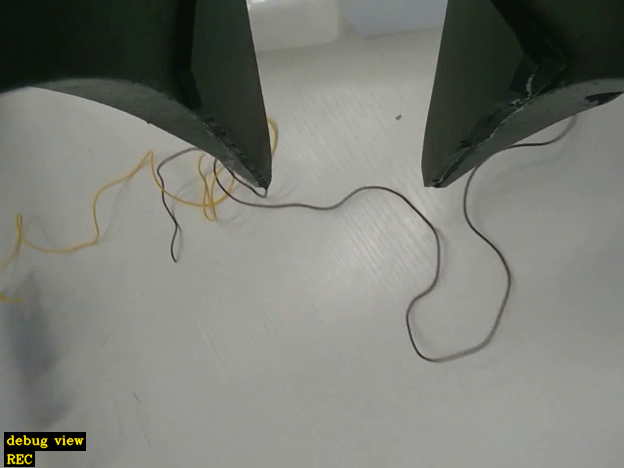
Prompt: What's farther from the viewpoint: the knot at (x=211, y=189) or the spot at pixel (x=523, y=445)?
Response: knot at (x=211, y=189)

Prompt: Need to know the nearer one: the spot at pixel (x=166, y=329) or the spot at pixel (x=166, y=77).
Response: spot at pixel (x=166, y=77)

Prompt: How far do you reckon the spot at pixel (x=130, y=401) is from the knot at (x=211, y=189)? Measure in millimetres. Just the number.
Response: 235

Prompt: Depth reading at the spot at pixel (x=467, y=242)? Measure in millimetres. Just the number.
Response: 309

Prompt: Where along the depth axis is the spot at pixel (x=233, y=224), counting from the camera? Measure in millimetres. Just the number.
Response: 396

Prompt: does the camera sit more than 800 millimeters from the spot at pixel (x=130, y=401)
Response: no

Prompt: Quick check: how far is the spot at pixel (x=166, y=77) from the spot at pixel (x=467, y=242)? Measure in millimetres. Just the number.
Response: 284

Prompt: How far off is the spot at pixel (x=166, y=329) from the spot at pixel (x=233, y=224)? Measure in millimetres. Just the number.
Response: 128

